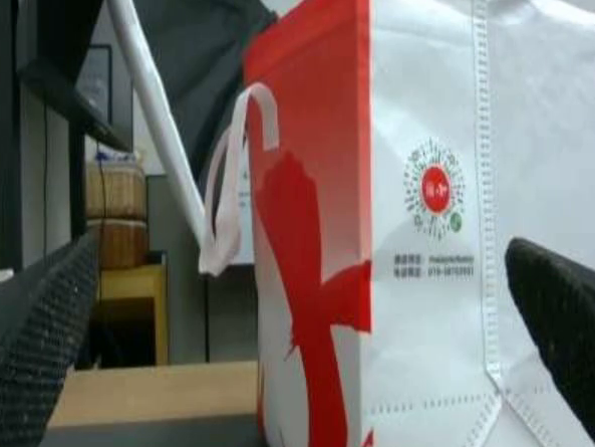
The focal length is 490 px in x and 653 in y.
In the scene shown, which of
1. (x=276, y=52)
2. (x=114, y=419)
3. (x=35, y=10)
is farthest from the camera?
(x=35, y=10)

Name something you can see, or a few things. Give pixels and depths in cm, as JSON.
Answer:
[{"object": "bag", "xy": [439, 287], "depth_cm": 31.7}]

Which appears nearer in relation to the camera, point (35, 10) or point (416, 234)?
point (416, 234)

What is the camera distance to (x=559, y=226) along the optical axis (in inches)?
13.52

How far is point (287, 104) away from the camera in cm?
35.7

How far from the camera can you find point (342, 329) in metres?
0.312

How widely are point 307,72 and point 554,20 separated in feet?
0.550

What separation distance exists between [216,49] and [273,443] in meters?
0.866

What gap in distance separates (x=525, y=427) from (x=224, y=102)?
965 mm

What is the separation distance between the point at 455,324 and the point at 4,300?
0.937 feet

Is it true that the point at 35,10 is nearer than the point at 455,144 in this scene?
No

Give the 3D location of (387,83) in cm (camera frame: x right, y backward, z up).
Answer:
(5.4, -30.0, 6.3)

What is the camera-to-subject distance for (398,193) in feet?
0.997

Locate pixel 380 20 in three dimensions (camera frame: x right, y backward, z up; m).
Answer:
(0.049, -0.298, 0.091)

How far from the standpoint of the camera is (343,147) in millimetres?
306

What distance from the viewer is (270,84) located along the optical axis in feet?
1.227

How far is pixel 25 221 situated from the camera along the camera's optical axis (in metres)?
1.013

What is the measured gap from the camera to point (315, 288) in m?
0.340
